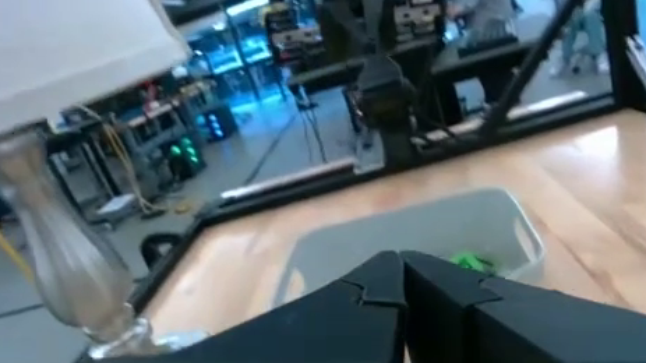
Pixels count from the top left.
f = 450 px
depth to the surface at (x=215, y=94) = 450.9 cm
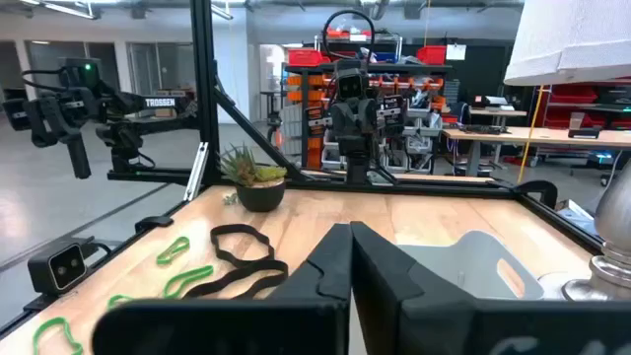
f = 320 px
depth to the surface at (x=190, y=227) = 55.7 cm
